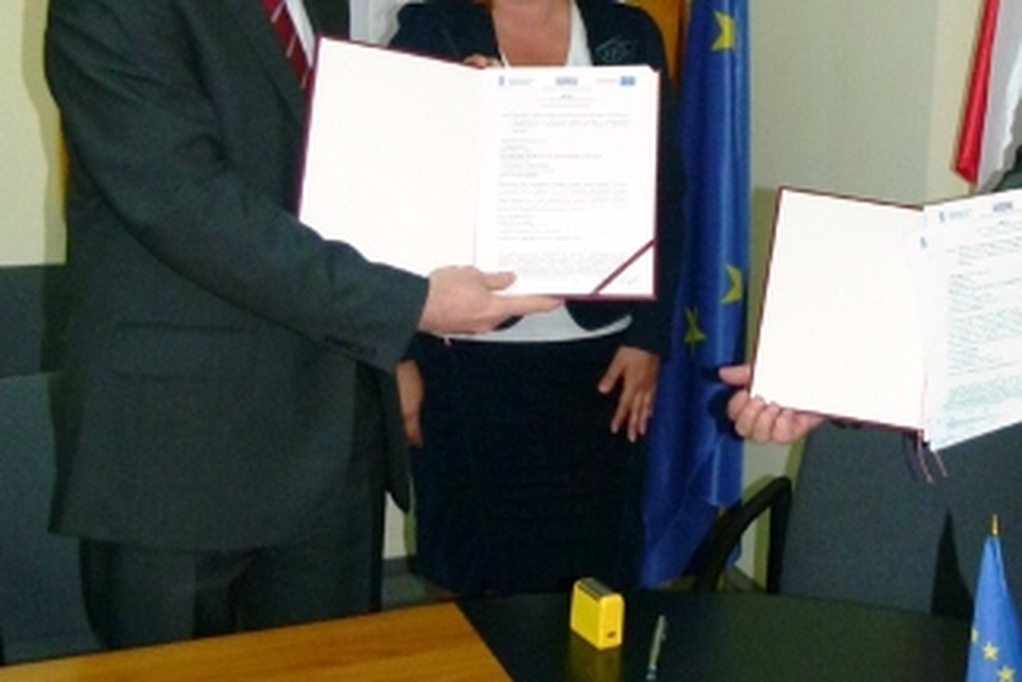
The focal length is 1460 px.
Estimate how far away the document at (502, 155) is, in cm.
160.0
